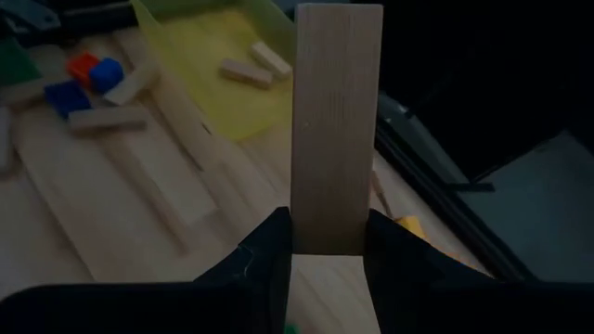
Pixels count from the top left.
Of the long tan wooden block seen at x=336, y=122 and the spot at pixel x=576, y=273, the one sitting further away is the spot at pixel x=576, y=273.
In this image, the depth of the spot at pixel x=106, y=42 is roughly 41.6 centimeters.
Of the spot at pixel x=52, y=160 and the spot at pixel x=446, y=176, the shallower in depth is the spot at pixel x=52, y=160.
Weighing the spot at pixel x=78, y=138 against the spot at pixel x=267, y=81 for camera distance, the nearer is the spot at pixel x=78, y=138.
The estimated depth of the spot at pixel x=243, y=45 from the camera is 49.8 centimeters.
